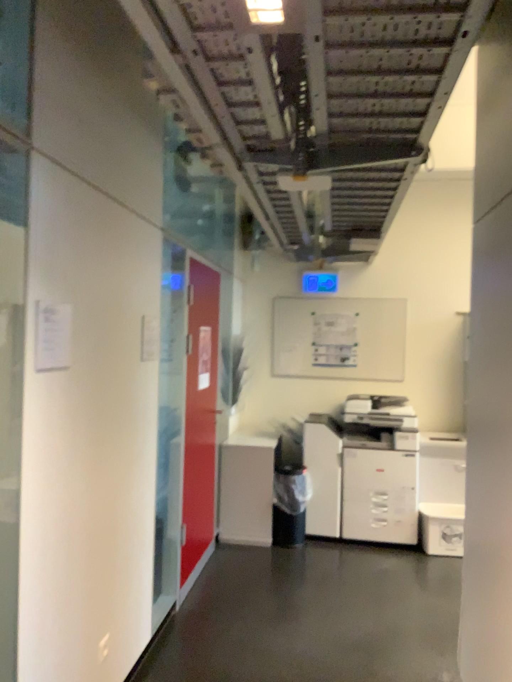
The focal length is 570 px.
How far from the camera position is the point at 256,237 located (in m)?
4.42

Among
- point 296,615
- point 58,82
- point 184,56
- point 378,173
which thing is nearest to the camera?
point 184,56

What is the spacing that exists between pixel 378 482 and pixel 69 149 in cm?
355

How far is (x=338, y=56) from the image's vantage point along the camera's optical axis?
1.48 m

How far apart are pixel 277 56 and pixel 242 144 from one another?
0.31m

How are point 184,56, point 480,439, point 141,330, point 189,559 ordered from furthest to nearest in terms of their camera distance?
point 189,559
point 141,330
point 480,439
point 184,56

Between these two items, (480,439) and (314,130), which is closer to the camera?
(314,130)

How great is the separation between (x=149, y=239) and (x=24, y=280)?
1.16 m

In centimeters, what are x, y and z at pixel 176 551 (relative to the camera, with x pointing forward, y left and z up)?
(339, 47, -129)

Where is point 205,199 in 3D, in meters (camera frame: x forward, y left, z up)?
(4.79, 0.41, 1.12)

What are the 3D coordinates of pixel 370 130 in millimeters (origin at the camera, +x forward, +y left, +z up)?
(1919, -386, 678)

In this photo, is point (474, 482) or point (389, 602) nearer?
point (474, 482)

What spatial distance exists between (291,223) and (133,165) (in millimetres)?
1117

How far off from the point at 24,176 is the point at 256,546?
3.54 metres

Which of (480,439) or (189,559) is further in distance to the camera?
(189,559)

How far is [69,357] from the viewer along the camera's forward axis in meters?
1.93

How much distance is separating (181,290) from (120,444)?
1.16m

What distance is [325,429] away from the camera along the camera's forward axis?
481 centimetres

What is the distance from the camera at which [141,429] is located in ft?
8.94

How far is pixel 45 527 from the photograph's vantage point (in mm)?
1824

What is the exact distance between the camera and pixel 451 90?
1707mm

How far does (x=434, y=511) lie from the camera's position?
445 cm

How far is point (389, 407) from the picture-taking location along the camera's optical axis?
15.7ft
